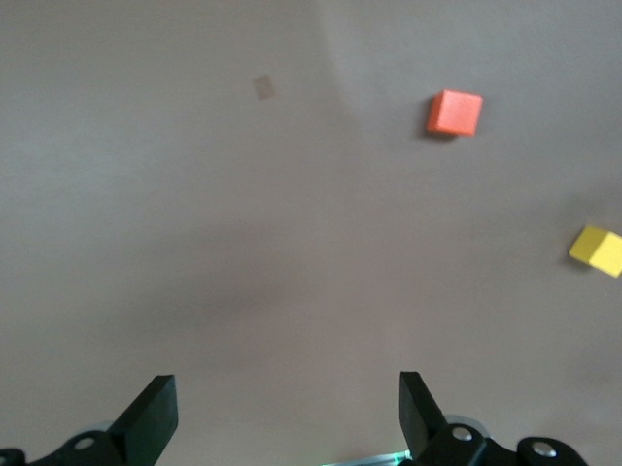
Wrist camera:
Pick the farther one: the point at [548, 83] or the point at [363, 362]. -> The point at [363, 362]
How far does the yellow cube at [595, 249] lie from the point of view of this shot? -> 20.9 inches
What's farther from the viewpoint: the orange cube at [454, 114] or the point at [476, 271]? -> The point at [476, 271]
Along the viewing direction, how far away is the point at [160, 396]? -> 5.3 inches
